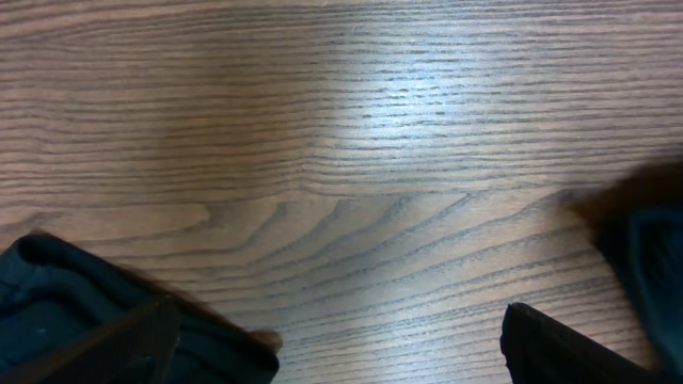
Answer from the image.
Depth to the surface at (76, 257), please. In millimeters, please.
176 mm
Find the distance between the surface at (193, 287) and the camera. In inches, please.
7.2 in
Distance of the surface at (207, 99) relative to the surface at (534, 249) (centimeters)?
18.2 cm
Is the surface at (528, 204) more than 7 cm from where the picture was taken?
Yes
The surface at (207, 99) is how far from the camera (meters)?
0.163 m
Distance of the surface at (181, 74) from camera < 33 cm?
Yes
